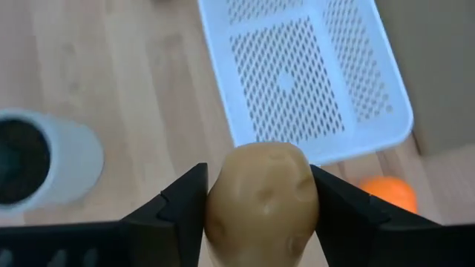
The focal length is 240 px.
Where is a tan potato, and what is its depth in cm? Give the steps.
Pixel: (261, 194)
Edge pixels: (206, 204), (318, 204)
Size in pixels = 318 − 206 = 112 px
Real size ≈ 4.1 cm
Depth = focal length × real size ÷ size in pixels = 240 × 4.1 ÷ 112 = 8.8 cm
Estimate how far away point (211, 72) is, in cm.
29.3
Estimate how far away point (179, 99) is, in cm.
29.1
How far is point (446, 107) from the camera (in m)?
0.27
